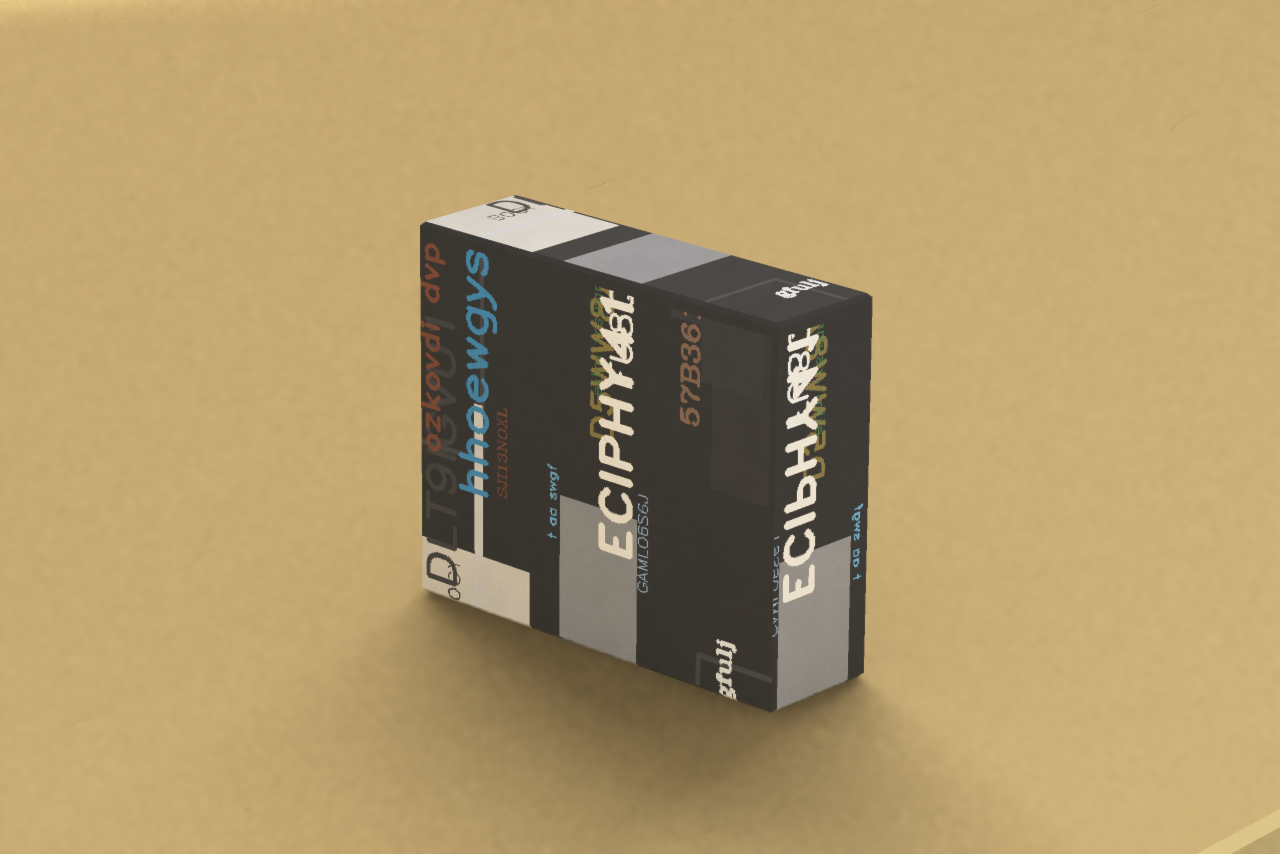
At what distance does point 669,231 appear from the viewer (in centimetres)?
120.9

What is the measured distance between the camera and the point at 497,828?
87.2 centimetres

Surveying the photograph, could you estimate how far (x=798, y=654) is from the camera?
0.924 m

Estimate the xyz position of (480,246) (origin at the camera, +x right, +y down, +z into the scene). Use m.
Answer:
(-0.030, -0.034, 0.945)

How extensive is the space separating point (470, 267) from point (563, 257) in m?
0.023

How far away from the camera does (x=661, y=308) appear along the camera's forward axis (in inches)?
36.07

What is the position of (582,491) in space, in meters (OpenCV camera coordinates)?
(-0.011, 0.012, 0.942)

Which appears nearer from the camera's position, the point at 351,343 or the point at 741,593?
the point at 741,593

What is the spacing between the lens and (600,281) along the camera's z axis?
0.925 m

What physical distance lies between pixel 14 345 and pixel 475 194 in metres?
0.157

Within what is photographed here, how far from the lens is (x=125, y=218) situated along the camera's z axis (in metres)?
1.216

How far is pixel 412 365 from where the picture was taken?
1112mm

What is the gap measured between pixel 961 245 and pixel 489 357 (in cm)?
27.2

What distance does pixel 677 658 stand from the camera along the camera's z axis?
0.935 m

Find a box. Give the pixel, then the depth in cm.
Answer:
[646,448], 92.8 cm

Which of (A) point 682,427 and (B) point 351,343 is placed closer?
(A) point 682,427

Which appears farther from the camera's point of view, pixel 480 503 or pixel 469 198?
pixel 469 198
